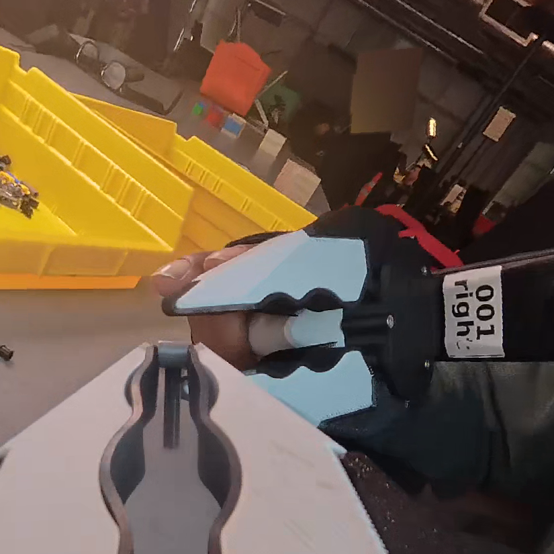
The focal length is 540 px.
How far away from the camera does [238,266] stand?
0.589 feet

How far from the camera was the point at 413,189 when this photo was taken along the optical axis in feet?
17.19

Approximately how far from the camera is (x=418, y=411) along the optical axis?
407 mm

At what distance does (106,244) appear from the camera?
0.41m

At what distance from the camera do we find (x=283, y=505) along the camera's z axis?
0.265ft
